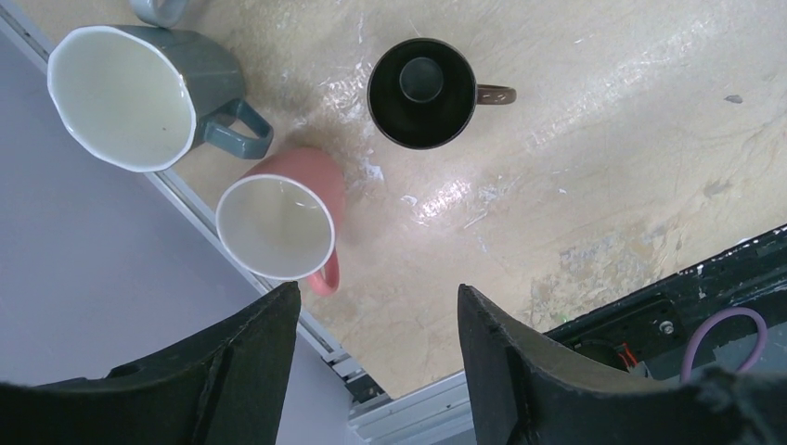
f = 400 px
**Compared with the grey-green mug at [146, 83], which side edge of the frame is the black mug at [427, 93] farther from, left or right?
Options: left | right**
left

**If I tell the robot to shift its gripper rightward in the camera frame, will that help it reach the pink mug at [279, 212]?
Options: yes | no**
no

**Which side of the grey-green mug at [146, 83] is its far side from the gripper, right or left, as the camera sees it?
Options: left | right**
left

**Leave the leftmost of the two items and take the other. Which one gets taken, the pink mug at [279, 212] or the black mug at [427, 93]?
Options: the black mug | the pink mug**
the black mug

